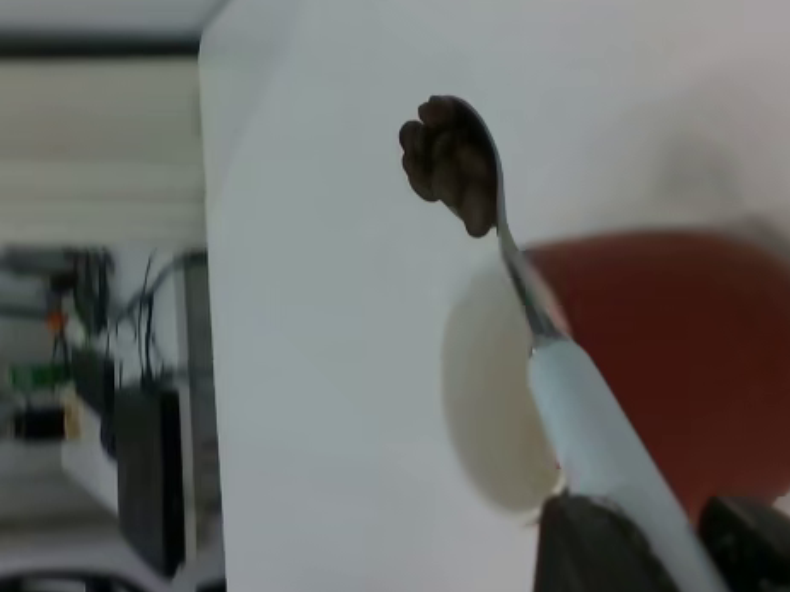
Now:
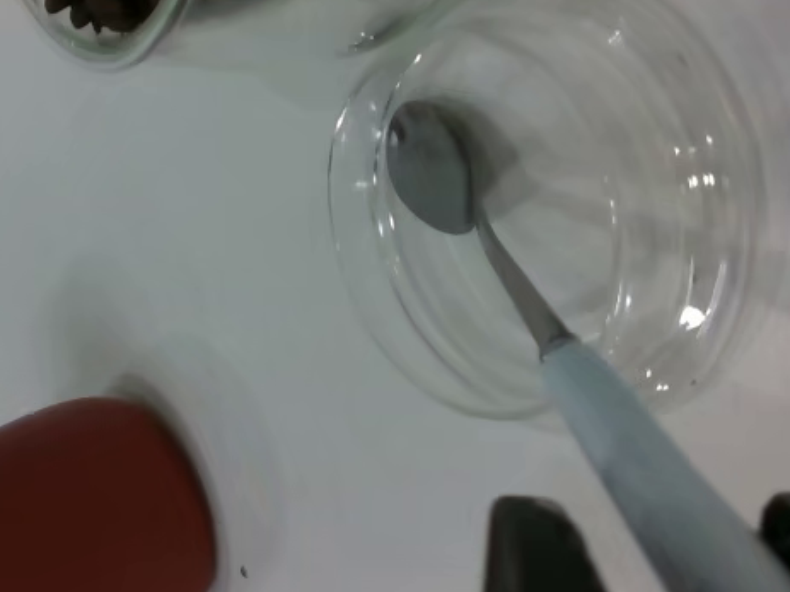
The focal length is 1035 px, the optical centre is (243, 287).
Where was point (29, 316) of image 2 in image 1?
[597, 119]
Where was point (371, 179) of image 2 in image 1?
out of view
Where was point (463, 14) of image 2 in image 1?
out of view
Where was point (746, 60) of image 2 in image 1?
out of view
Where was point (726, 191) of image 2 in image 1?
out of view
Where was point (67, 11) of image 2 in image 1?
out of view
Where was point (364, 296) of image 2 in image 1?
out of view
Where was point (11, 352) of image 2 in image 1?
[535, 150]
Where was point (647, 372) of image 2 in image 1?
out of view
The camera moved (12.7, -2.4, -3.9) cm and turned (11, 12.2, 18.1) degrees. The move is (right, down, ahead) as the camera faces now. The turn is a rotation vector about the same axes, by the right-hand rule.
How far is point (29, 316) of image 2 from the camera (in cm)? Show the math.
In image 1: (597, 119)
Lens distortion: small
With the camera's turn undone = (597, 119) rotated by (-11, -12.2, -18.1) degrees = (328, 258)
Parallax in x = 328 − 29 = 299 px
Pixels from centre = 328 − 243 = 85 px
Depth = (focal length × move right − pixels from centre × move ahead) ÷ parallax = (1035 × 12.7 − 85 × (-3.9)) ÷ 299 = (13144.5 − (-331.5)) ÷ 299 = 13476 ÷ 299 = 45.1 cm
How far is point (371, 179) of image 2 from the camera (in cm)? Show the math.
In image 1: out of view, so can't triangulate
Estimated depth ≈ 23.9 cm
